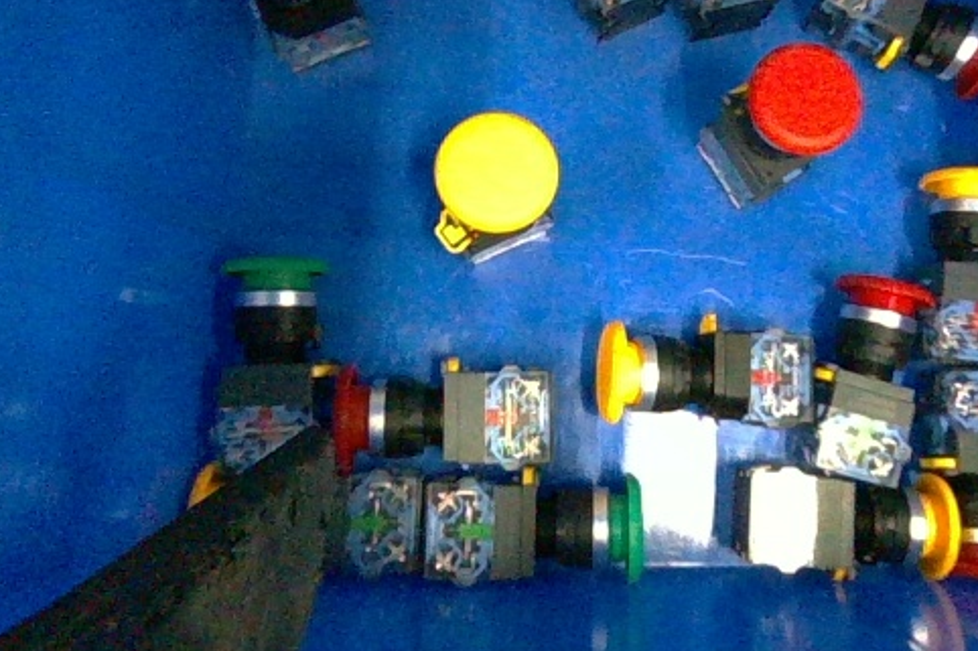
Is the target, the yellow button at (496,167), left or right of where the fingers are?
Answer:
left
how far do the fingers have to go forward to get to the red button at (806,100)
[mm]
Answer:
180 mm
From the fingertips, how far forward (along the gripper axis) is the yellow button at (496,167) (mm)?
Answer:
159 mm
Relative to the TCP, is the red button at (806,100) off to the right?
Answer:
yes
